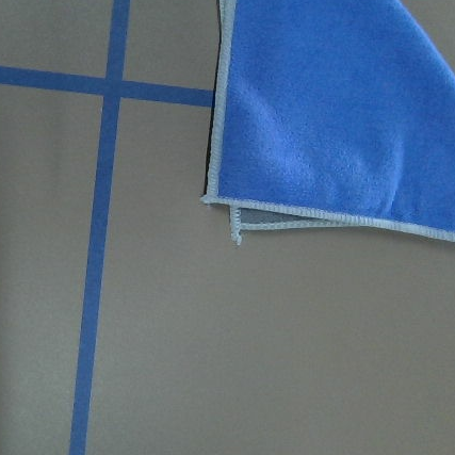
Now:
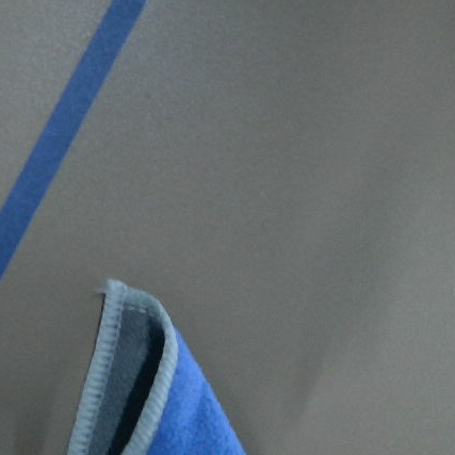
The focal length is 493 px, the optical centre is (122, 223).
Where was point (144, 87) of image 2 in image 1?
out of view
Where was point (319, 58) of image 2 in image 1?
out of view
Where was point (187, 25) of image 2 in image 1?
out of view
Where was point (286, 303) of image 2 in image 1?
out of view
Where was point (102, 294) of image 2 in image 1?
out of view
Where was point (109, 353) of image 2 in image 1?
out of view
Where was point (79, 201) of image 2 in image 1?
out of view
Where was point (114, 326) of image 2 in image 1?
out of view
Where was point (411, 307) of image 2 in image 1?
out of view
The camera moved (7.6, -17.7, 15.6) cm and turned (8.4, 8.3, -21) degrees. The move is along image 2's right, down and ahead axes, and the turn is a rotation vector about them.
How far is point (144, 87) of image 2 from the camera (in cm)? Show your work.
Same point in image 1: out of view, so can't triangulate
Depth ≈ 16.9 cm
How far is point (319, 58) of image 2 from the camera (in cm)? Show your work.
Same point in image 1: out of view, so can't triangulate
Depth ≈ 18.3 cm
